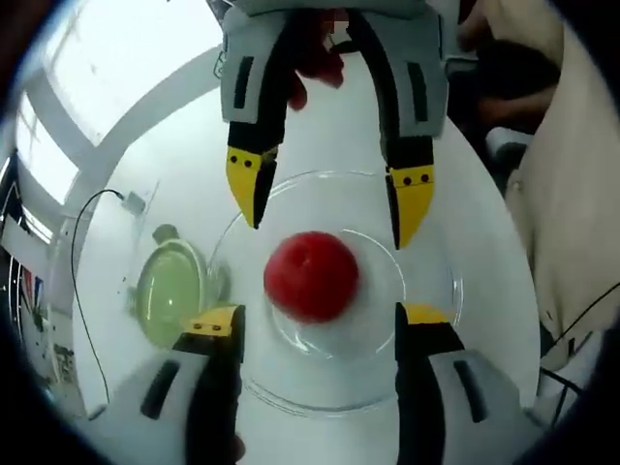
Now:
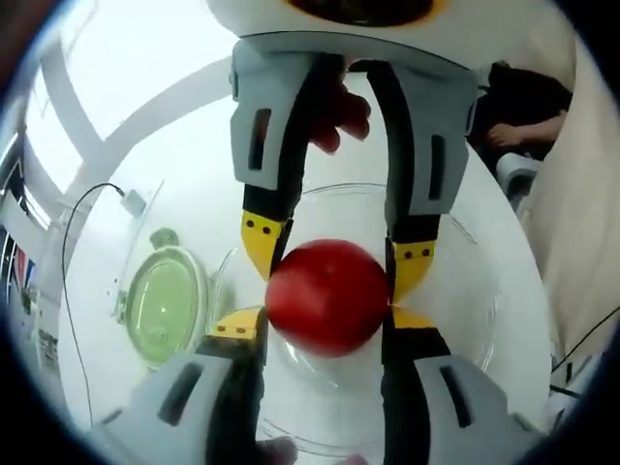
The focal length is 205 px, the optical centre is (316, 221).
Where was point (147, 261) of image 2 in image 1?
[151, 257]
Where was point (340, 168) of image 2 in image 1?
[323, 151]
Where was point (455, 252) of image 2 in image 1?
[436, 227]
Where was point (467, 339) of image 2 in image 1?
[450, 313]
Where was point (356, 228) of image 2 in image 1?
[338, 208]
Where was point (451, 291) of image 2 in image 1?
[433, 265]
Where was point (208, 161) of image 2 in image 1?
[200, 155]
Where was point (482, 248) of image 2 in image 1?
[465, 223]
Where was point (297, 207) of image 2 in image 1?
[283, 192]
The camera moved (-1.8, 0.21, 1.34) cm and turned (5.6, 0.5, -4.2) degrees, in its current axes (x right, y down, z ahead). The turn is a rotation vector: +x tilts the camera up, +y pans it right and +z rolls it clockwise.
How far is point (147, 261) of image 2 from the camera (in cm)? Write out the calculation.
Match in image 1: (151, 257)
Lens distortion: too large to triangulate
Estimated depth: about 21.2 cm
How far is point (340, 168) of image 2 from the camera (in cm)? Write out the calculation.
Match in image 1: (323, 151)
Lens distortion: small
With the camera's turn undone = (323, 151) rotated by (-5.6, -0.5, 4.2) degrees = (325, 173)
Parallax in x = 325 - 340 = -15 px
Pixels from centre = 325 - 316 = 9 px
Depth = (focal length * move right - pixels from centre * move ahead) / parallax = (205 * (-1.8) - 9 * 1.34) / (-15) = (-369 - 12.06) / (-15) = -381.06 / (-15) = 25.4 cm
